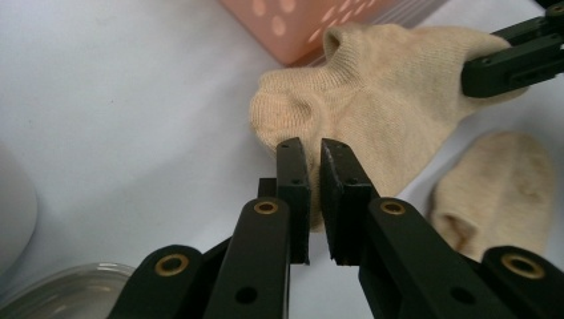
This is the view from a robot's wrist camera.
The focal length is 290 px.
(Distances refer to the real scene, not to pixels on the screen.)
> Distance, the spot at pixel (51, 170) to the spot at pixel (168, 161)? Roughly is fine.
roughly 4 cm
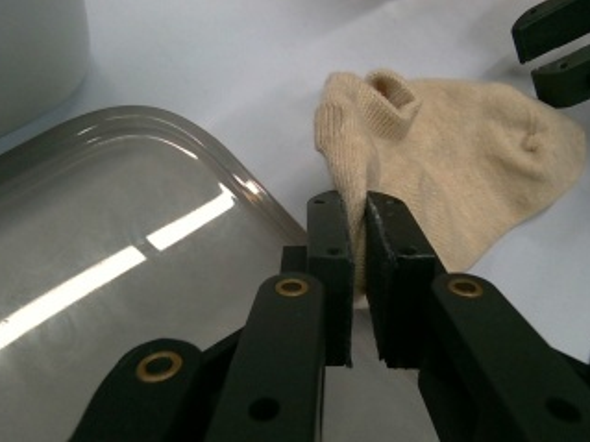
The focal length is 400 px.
> Distance, the spot at pixel (119, 330) to the spot at pixel (481, 104)? Roughly is fine.
roughly 16 cm
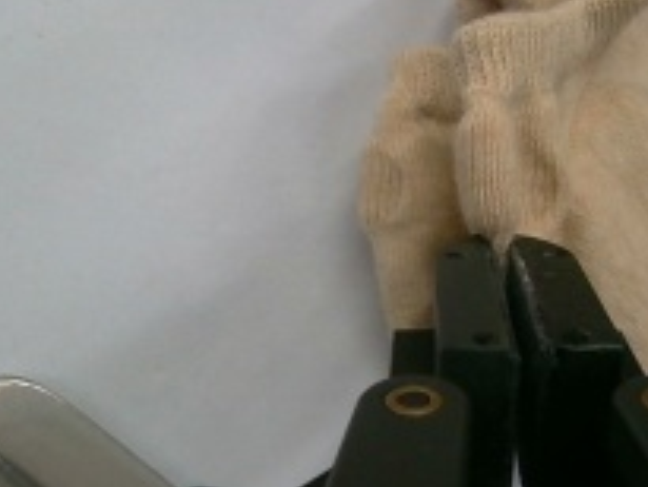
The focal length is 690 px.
> Distance, the spot at pixel (26, 358) to the spot at pixel (301, 463)? Roughly is fine.
roughly 4 cm
